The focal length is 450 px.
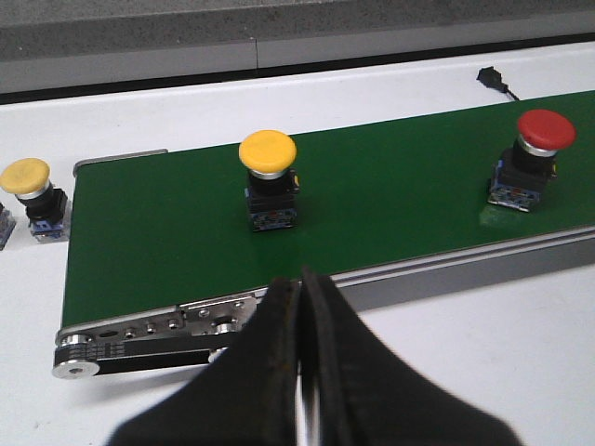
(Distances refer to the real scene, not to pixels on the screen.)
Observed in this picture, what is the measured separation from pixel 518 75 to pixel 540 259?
0.304 metres

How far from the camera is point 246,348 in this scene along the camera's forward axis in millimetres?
81

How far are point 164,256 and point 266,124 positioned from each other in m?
0.241

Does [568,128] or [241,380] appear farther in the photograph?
[568,128]

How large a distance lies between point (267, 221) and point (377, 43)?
34.6 cm

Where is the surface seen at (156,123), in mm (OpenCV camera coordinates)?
(-162, -91, 525)

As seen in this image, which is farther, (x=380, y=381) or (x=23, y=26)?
(x=23, y=26)

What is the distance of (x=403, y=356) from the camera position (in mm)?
360

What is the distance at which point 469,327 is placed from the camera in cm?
37.5

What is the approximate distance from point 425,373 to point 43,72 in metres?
0.512

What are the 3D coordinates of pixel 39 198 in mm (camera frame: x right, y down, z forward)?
(-217, -3, 386)

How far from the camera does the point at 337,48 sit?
575 millimetres

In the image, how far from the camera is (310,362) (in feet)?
0.339

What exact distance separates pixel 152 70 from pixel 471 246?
0.418m

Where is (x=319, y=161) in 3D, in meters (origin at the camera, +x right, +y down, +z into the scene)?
(0.018, -0.036, 0.397)

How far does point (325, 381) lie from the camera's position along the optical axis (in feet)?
0.242

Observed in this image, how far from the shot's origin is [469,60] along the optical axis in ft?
1.996

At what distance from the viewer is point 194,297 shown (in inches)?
12.32

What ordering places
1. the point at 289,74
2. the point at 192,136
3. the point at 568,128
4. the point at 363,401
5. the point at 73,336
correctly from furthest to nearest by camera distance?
the point at 289,74, the point at 192,136, the point at 568,128, the point at 73,336, the point at 363,401

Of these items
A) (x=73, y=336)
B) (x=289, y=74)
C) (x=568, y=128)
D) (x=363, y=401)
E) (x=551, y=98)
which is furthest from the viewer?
(x=289, y=74)

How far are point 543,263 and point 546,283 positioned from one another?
0.065 ft

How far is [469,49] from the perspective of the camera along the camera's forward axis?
2.039 ft

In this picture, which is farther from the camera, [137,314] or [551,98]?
[551,98]
